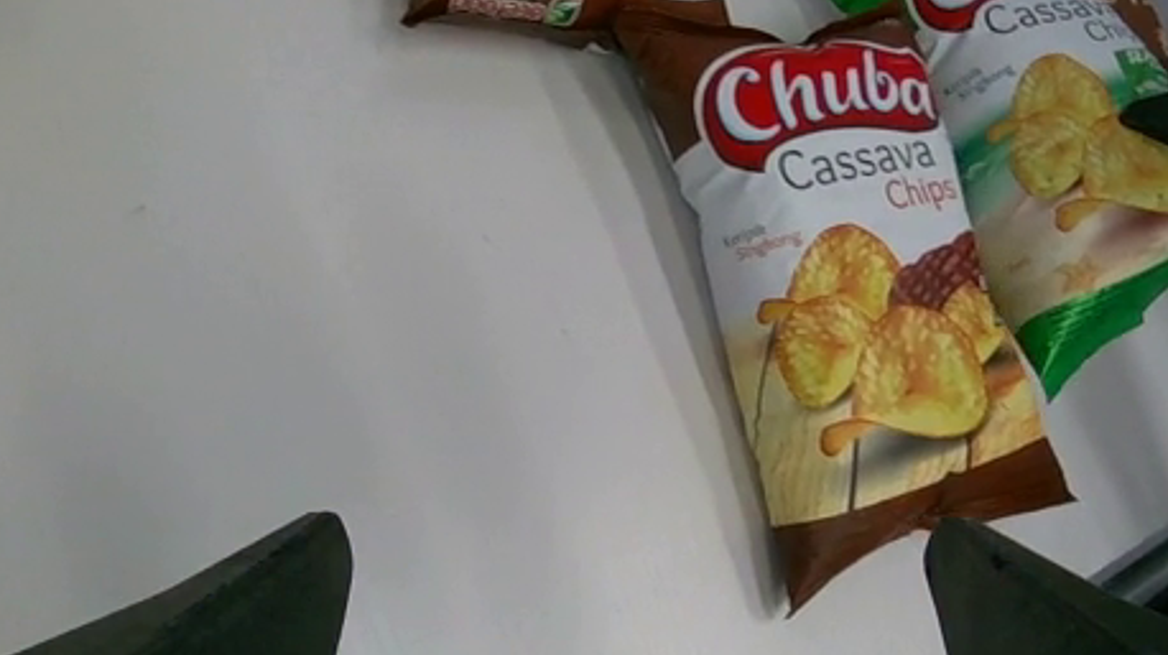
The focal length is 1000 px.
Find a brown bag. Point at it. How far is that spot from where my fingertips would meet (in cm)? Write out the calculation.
Where the fingertips would meet: at (643, 533), depth ~ 14.9 cm
Brown bag: at (888, 396), depth ~ 43.6 cm
Forward = object depth - fingertip depth = 43.6 - 14.9 = 28.7 cm
Right of the fingertips ~ 10.3 cm
Down from the fingertips ~ -2.3 cm
Total distance = sqrt(forward**2 + right**2 + down**2) = sqrt(28.7**2 + 10.3**2 + (-2.3)**2) = 30.6 cm
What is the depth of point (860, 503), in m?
0.432
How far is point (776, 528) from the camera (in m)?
0.446
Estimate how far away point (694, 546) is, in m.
0.440
